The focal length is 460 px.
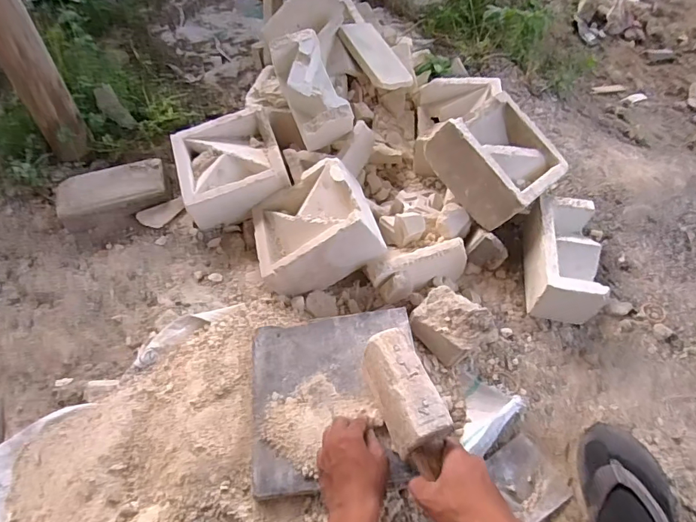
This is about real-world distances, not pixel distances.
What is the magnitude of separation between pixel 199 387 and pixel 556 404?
548mm

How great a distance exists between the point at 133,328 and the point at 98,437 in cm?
20.1

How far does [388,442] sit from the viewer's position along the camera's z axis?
2.026 feet

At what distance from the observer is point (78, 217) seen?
927 mm

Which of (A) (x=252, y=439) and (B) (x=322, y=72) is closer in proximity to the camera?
(A) (x=252, y=439)

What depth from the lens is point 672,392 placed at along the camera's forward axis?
72.0 cm

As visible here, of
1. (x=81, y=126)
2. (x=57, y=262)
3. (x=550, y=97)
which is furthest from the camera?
(x=550, y=97)

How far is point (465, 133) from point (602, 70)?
1.150 meters

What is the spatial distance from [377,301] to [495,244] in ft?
0.763

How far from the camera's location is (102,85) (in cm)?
106.7

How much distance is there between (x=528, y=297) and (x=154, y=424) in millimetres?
640

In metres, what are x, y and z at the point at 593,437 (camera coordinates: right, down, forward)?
(0.347, 0.249, 0.657)

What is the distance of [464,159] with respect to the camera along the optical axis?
32.04 inches

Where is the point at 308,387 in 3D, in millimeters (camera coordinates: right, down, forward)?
(-57, 183, 672)

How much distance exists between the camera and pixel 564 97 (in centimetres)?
121.7

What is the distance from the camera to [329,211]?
2.696ft

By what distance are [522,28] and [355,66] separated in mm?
523

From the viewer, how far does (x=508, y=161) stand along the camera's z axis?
0.827m

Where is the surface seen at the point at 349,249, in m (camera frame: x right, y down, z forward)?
(0.002, -0.018, 0.772)

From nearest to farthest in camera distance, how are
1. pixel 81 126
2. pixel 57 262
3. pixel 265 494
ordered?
pixel 265 494, pixel 57 262, pixel 81 126

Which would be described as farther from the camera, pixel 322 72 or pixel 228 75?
pixel 228 75

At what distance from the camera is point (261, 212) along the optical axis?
0.895 meters
